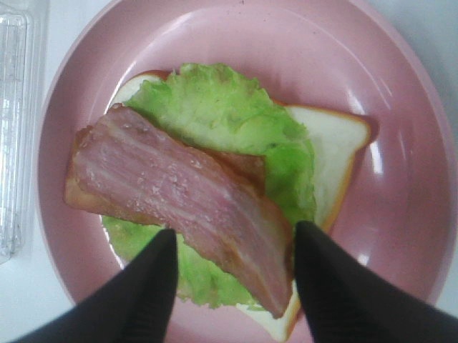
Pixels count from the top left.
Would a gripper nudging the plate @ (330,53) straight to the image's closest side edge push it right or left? Right.
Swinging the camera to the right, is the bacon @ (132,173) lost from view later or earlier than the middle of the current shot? Earlier.
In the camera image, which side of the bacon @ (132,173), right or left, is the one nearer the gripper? Right.
